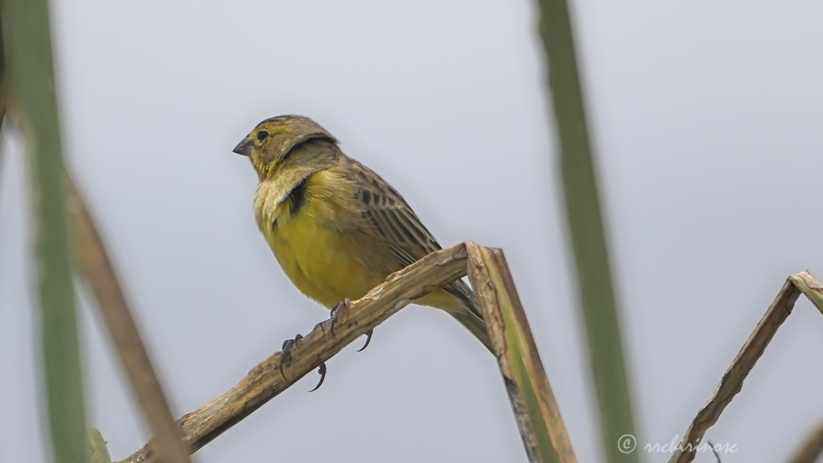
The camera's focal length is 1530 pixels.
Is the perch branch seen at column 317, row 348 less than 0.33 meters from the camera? no
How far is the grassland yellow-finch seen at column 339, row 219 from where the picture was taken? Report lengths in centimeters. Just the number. 54.7
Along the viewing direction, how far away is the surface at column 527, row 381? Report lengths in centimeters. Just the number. 31.6
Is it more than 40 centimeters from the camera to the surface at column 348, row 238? yes
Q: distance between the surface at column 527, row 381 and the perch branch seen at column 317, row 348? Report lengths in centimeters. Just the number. 14.2
